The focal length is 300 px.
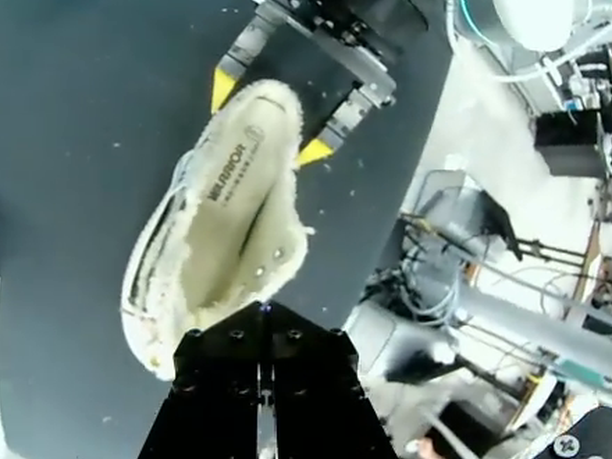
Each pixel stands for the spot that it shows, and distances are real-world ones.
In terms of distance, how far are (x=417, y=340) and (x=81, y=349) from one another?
1030 mm

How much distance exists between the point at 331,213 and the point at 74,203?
0.826 ft

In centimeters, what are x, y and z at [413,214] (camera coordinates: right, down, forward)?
(40.9, -4.8, 106.0)

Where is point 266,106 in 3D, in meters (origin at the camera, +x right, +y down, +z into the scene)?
(-0.031, -0.101, 0.225)

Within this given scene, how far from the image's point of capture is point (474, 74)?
4.425 feet

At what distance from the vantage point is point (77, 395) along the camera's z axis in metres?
0.23

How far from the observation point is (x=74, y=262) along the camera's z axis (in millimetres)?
213

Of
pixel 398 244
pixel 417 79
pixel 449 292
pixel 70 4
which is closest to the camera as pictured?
pixel 70 4

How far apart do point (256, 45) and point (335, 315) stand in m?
0.28

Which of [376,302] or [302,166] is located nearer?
[302,166]

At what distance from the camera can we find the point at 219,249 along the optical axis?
8.95 inches

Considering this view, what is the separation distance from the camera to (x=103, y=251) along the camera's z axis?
0.731 ft

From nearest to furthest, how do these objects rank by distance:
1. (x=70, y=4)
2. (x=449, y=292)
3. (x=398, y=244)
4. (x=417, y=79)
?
(x=70, y=4) < (x=417, y=79) < (x=449, y=292) < (x=398, y=244)

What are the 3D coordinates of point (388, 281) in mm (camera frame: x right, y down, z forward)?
(320, 202, 1090)

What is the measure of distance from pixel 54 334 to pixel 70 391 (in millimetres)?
82

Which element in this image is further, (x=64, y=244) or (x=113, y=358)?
(x=113, y=358)

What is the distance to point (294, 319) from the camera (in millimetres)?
101

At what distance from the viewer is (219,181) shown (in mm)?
227

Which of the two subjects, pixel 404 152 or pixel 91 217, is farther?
pixel 404 152

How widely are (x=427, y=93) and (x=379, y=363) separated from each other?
34.50 inches

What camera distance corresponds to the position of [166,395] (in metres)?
0.26

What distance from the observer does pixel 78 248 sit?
0.699ft

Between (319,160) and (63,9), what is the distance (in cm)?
32.9
